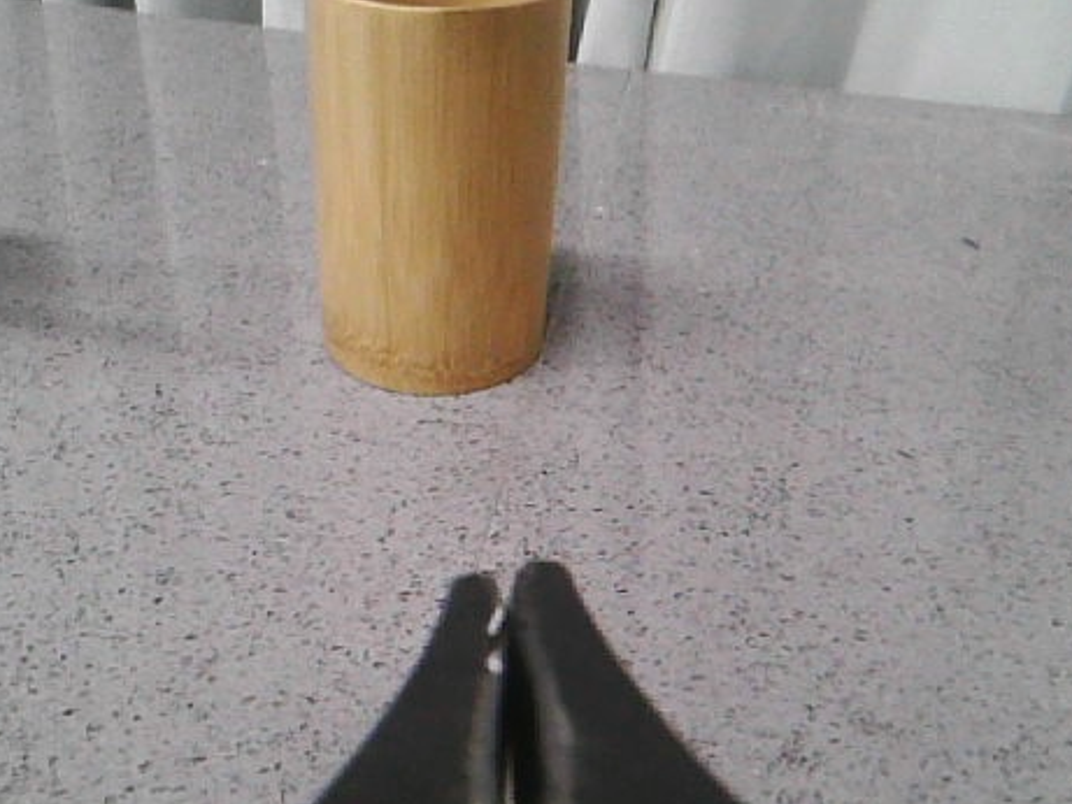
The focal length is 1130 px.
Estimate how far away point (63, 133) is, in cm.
56.1
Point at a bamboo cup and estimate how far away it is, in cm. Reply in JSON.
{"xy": [433, 38], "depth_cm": 30.8}
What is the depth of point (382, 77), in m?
0.314
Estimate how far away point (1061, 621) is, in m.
0.304
